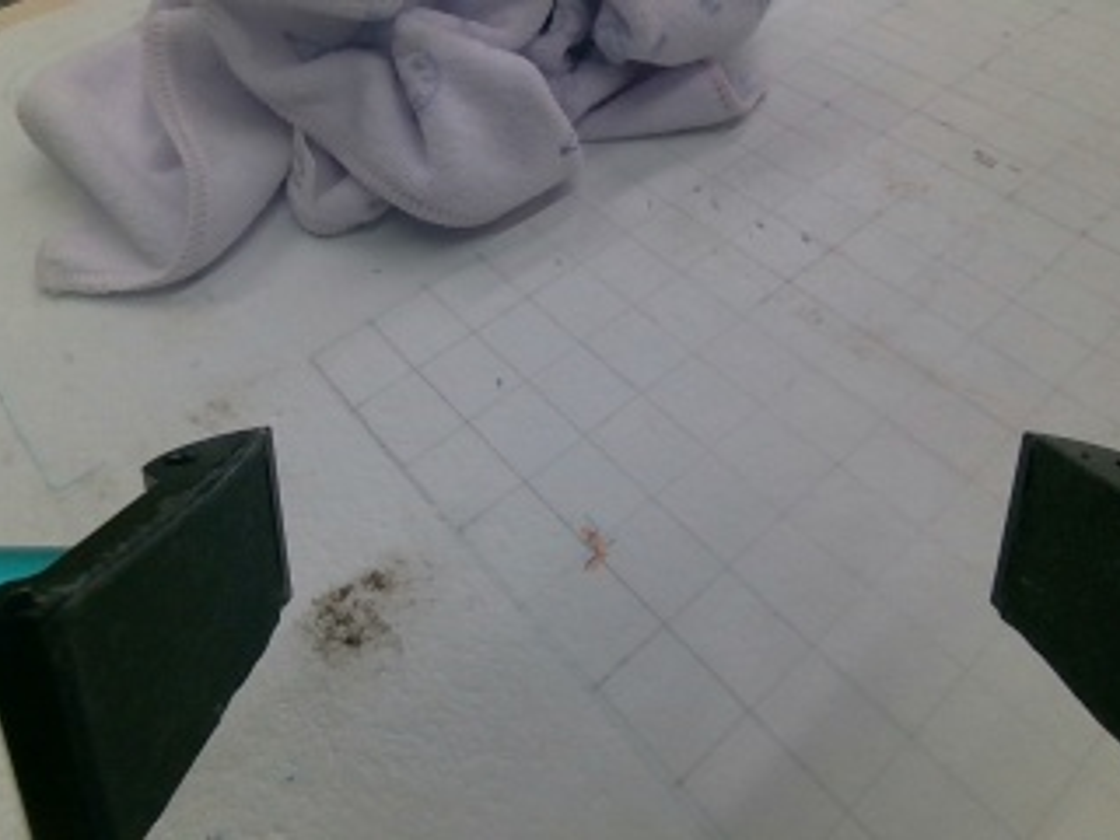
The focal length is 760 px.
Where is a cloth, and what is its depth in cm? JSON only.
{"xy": [411, 106], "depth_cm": 22.0}
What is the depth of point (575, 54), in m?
0.253
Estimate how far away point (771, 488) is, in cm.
18.0
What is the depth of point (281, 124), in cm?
24.2
